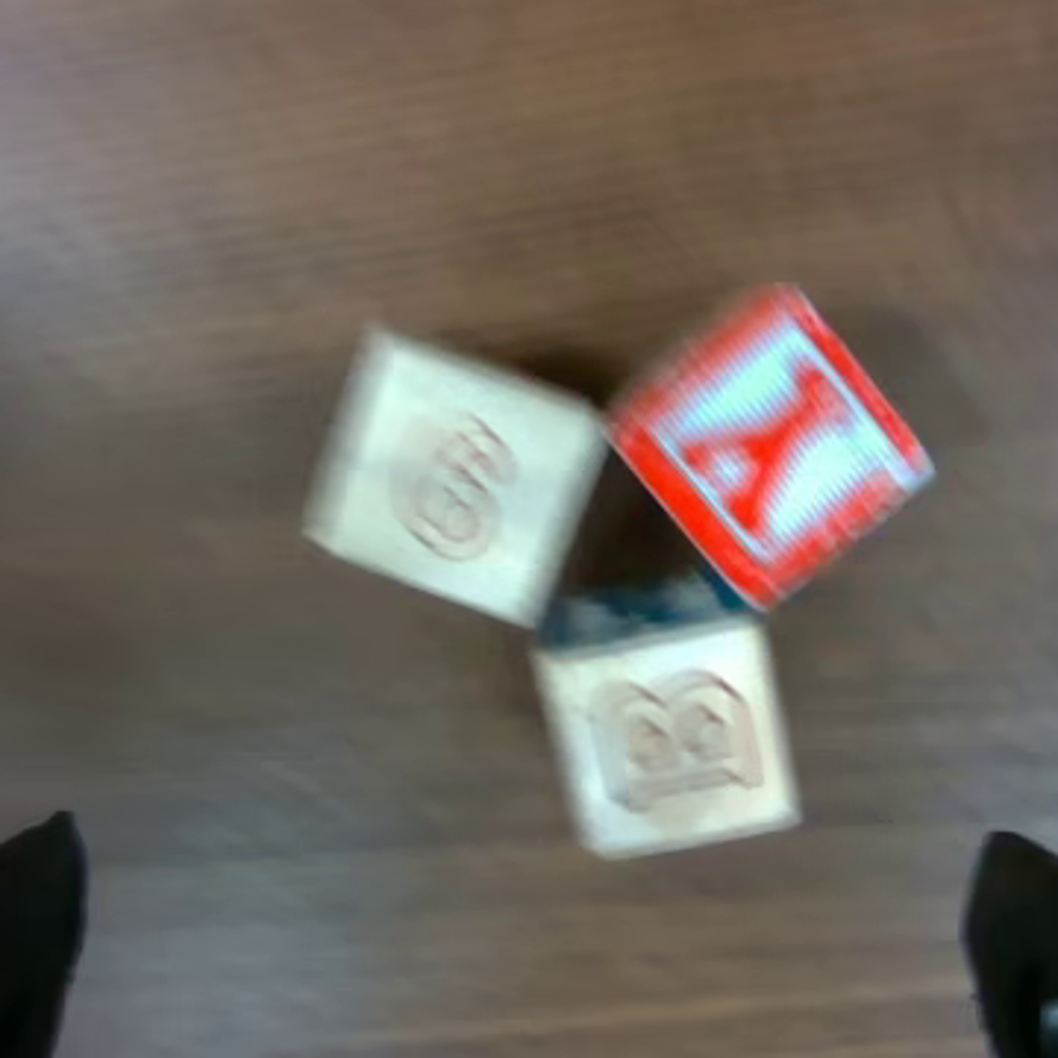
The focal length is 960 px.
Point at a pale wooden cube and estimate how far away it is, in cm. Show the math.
Pixel: (656, 680)
Edge pixels: (641, 607), (688, 843)
Size in pixels = sqrt((688 - 641)^2 + (843 - 607)^2) = 241 px
Physical size: about 3.3 cm
Depth = focal length * physical size / size in pixels = 960 * 3.3 / 241 = 13.1 cm
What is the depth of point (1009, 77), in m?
0.138
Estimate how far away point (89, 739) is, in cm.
16.5
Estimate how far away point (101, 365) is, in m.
0.153
